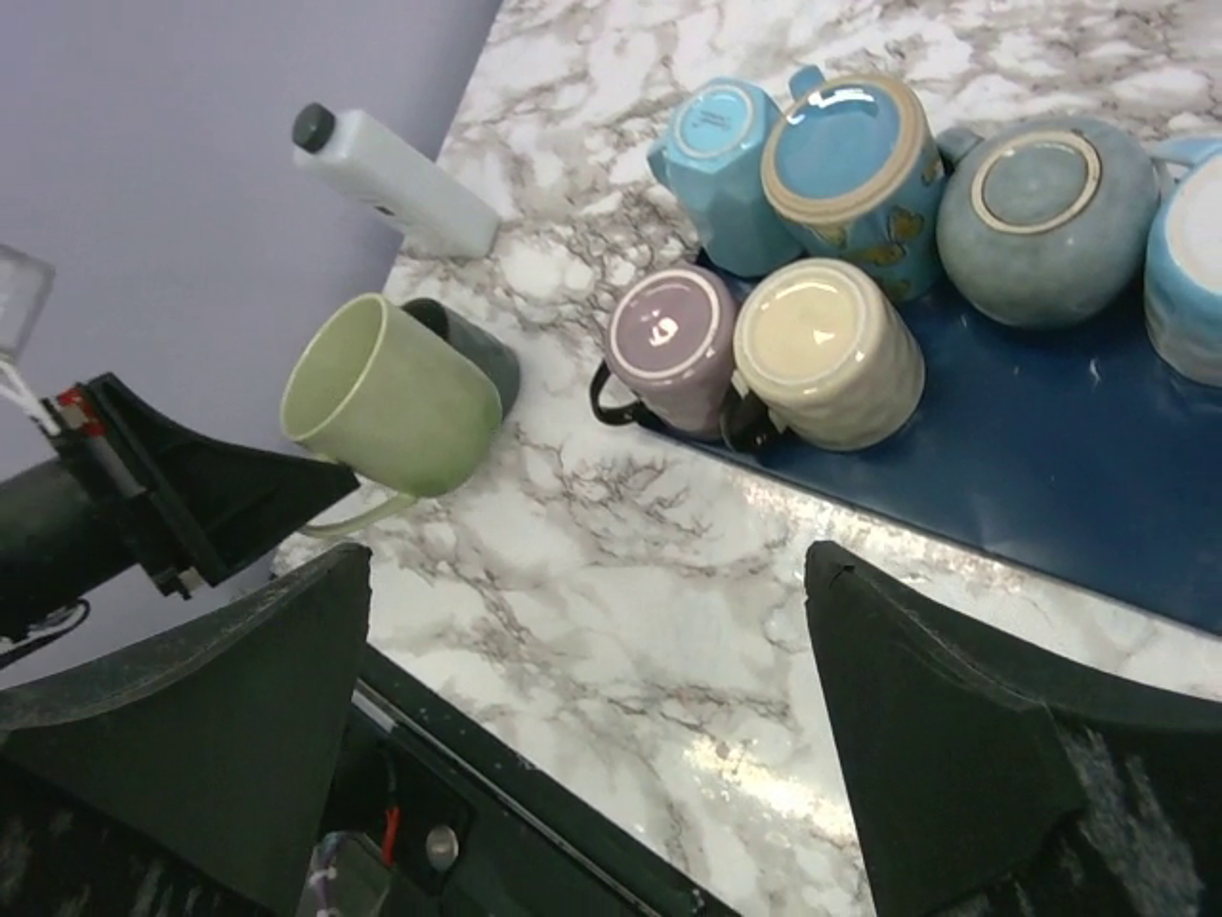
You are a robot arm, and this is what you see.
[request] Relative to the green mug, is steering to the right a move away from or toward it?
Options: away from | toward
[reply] away from
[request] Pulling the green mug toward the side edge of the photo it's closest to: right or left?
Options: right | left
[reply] left
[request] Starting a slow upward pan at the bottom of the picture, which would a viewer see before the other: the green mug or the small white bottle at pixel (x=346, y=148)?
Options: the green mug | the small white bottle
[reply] the green mug
